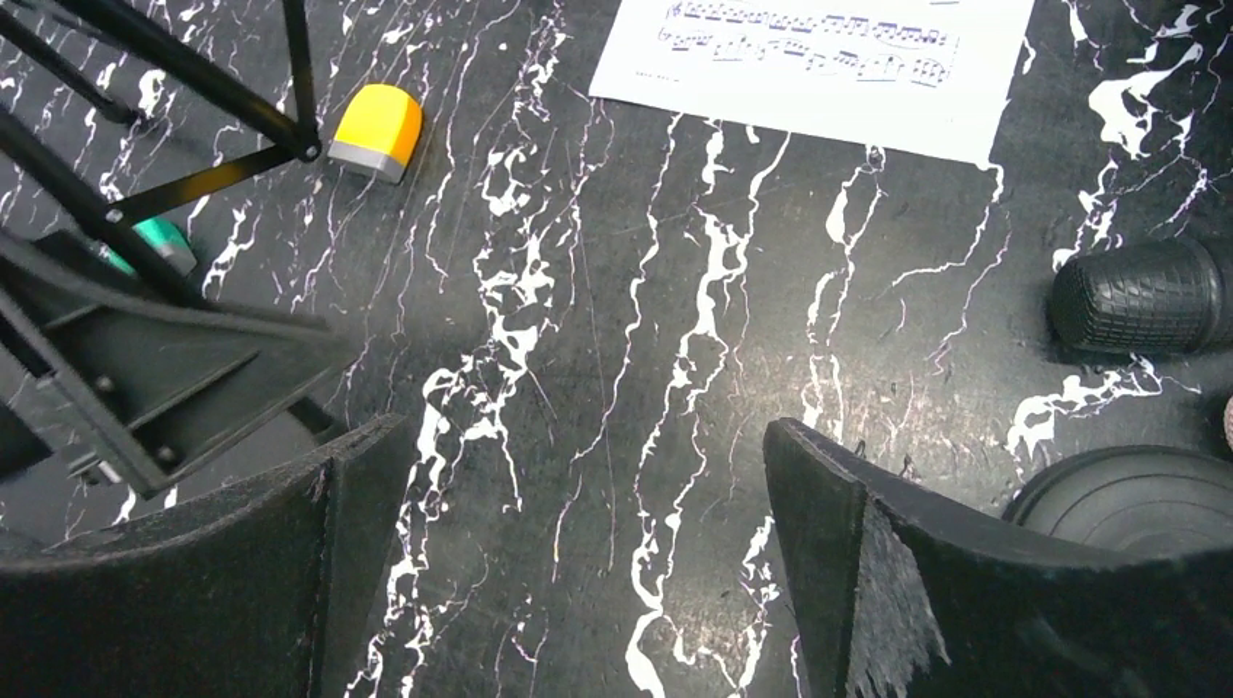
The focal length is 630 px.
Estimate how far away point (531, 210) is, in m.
0.354
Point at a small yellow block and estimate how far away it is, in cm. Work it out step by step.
Location: (375, 131)
Opposite edges: (362, 171), (399, 89)
Span in pixels = sqrt((399 - 362)^2 + (171 - 89)^2) = 90 px
Actual span: about 5.3 cm
Depth = focal length * actual span / span in pixels = 630 * 5.3 / 90 = 37.1 cm
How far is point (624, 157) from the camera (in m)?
0.345
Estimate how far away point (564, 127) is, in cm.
35.9
